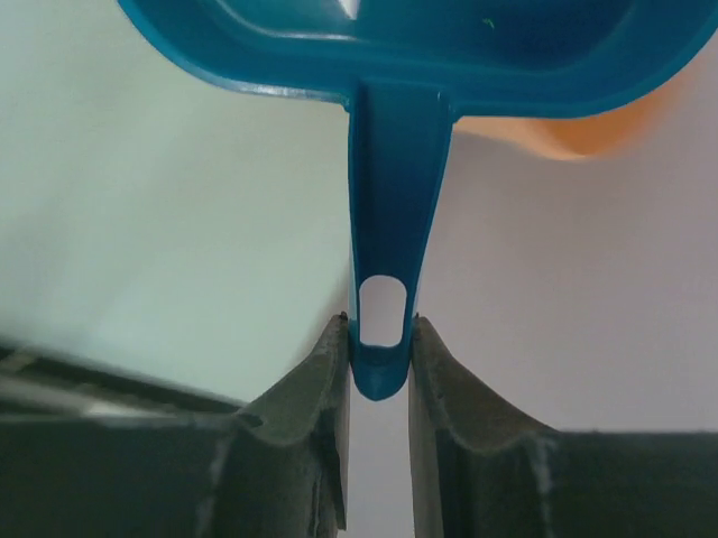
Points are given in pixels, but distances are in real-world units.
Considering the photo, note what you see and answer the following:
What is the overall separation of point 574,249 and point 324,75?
37.9 cm

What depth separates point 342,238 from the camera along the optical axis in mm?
522

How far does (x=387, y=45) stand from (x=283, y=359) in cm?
46.1

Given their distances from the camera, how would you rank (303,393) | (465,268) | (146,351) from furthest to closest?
(465,268) > (146,351) > (303,393)

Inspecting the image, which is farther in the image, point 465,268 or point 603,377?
point 465,268

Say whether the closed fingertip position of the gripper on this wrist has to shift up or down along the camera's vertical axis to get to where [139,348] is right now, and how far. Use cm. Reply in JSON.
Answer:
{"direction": "down", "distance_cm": 5.3}

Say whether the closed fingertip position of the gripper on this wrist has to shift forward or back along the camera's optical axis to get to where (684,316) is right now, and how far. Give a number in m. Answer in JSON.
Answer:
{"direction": "forward", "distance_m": 0.191}

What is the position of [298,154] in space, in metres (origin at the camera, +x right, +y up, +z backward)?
(-0.056, 0.109, -0.462)

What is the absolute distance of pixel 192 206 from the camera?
1.384 ft

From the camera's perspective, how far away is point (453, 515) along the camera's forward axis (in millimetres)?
57

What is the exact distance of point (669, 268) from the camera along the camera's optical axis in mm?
360

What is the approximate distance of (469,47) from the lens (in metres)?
0.102

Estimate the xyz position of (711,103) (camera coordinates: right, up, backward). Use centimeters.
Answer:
(29.8, 14.0, -38.7)

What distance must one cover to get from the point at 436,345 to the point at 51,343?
0.388 m

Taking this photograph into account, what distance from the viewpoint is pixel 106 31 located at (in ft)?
1.143

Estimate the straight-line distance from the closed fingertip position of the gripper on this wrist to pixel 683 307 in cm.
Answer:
30.4

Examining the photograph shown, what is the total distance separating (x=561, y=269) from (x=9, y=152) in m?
0.433

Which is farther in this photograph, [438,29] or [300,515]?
[438,29]

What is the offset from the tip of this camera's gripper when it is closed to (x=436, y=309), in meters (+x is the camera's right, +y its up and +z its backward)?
(0.074, -0.025, -0.347)

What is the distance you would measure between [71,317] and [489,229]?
384 mm

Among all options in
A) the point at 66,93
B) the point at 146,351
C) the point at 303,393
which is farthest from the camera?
the point at 146,351

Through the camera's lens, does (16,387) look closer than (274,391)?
No

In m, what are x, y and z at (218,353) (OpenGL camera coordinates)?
(-0.137, -0.083, -0.483)

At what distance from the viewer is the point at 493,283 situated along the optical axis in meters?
0.464

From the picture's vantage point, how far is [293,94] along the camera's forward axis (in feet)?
0.317

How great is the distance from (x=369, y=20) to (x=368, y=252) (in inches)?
1.97

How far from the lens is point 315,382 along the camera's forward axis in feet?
0.300
